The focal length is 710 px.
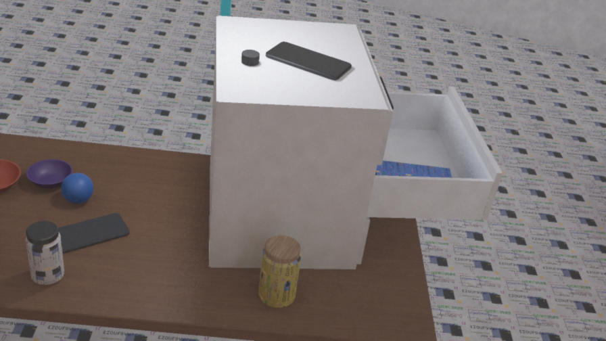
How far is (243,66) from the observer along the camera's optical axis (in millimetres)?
1323

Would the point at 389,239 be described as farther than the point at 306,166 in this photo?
Yes

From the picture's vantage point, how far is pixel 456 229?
2.879 m

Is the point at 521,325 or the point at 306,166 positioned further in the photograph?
the point at 521,325

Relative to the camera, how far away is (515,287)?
263.1 centimetres

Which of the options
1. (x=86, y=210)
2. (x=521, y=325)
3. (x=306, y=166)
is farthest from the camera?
(x=521, y=325)

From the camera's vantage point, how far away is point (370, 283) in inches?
56.62

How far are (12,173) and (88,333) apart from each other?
2.719 ft

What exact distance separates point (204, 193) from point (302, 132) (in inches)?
17.46

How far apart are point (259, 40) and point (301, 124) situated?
0.864ft

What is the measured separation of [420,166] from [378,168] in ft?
0.313

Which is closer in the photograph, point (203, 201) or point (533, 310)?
point (203, 201)

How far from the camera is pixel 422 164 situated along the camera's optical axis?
1.573m

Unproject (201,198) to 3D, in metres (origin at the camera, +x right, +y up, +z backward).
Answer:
(-0.231, -0.064, -1.604)

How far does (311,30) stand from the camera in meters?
1.490

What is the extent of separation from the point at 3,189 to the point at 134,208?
27.9 centimetres

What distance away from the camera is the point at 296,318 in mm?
1338

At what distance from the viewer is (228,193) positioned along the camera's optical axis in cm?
132.2

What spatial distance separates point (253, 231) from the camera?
138.0cm

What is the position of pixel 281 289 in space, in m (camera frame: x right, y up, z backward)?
(-0.041, -0.223, -1.320)

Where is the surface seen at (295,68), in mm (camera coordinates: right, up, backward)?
(-13, 193, -1340)

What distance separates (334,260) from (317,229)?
3.68 inches

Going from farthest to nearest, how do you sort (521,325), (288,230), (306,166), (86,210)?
(521,325) → (86,210) → (288,230) → (306,166)
